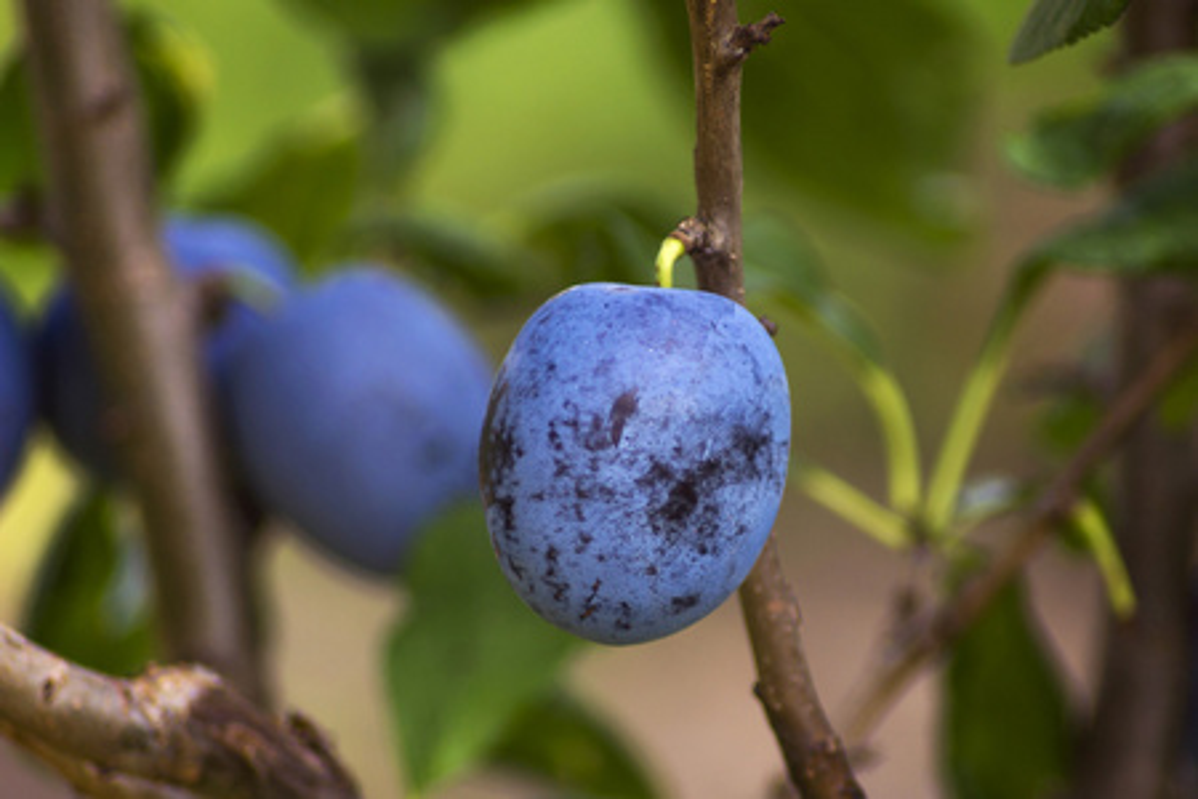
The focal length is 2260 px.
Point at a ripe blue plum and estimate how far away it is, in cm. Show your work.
Location: (634, 456)
Edges: (595, 640), (672, 291)
Size in the image = √((672 − 595)² + (640 − 291)²) = 357 px
Physical size ≈ 4.4 cm
Depth = focal length × physical size ÷ size in the image = 2260 × 4.4 ÷ 357 = 27.9 cm
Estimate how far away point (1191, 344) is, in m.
0.38
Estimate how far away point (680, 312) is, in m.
0.28
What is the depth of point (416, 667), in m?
0.41
